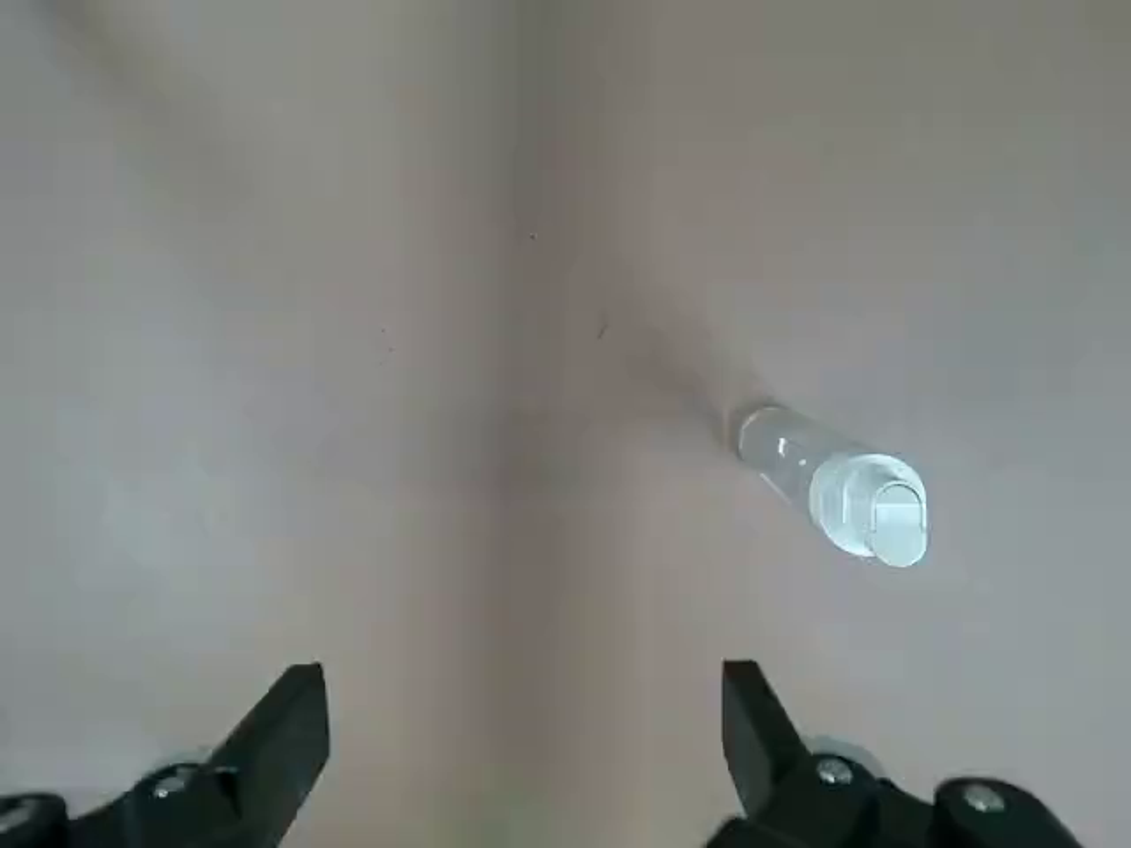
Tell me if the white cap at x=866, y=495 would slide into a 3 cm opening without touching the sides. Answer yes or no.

No.

